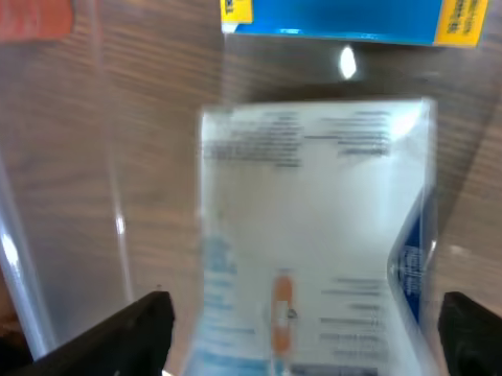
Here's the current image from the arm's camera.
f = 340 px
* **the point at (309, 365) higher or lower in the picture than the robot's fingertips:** lower
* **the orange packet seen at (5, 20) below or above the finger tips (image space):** above
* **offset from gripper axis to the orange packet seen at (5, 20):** left: 0.122 m, up: 0.076 m
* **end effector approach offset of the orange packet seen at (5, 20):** 0.081 m
